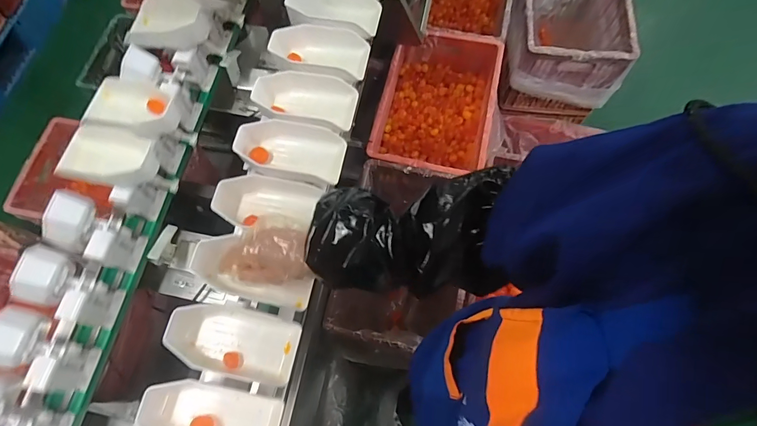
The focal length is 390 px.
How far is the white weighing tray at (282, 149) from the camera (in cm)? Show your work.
Edges: (235, 136), (343, 162)
True span ≈ 18.7 cm
Apparent span = √((343 − 235)² + (162 − 136)²) = 111 px
Depth = focal length × true span ÷ apparent span = 390 × 18.7 ÷ 111 = 65.7 cm
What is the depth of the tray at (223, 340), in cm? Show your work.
Edges: (165, 327), (295, 356)
True span ≈ 18.3 cm
Apparent span = √((295 − 165)² + (356 − 327)²) = 133 px
Depth = focal length × true span ÷ apparent span = 390 × 18.3 ÷ 133 = 53.7 cm
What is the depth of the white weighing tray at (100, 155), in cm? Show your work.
Edges: (63, 152), (159, 168)
True span ≈ 16.3 cm
Apparent span = √((159 − 63)² + (168 − 152)²) = 97 px
Depth = focal length × true span ÷ apparent span = 390 × 16.3 ÷ 97 = 65.5 cm
